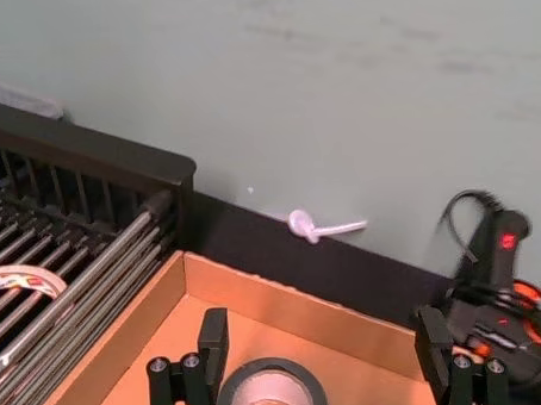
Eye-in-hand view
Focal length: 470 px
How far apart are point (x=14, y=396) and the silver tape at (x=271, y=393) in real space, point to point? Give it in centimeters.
~12.9 cm

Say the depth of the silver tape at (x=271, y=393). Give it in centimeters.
~27.5 cm

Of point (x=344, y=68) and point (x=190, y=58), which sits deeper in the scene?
point (x=190, y=58)

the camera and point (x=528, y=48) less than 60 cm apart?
yep

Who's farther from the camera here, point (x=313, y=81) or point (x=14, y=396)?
point (x=313, y=81)

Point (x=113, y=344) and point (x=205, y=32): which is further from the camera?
point (x=205, y=32)

